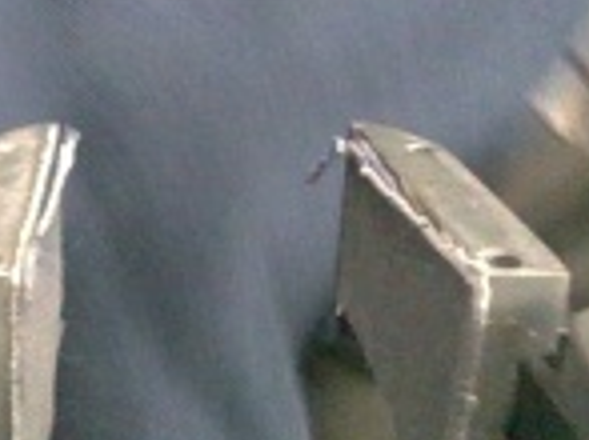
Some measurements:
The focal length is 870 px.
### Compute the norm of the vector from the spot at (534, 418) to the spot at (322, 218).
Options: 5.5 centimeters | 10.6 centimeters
10.6 centimeters

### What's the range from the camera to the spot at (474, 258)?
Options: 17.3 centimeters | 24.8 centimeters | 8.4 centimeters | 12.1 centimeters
8.4 centimeters

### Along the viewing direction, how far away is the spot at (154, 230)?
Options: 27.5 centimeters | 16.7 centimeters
16.7 centimeters

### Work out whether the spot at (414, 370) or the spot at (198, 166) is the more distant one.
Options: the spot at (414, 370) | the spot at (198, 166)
the spot at (198, 166)

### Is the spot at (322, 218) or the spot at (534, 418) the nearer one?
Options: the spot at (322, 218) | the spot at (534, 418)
the spot at (534, 418)

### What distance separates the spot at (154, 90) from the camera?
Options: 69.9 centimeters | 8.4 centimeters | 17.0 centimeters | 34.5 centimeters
17.0 centimeters

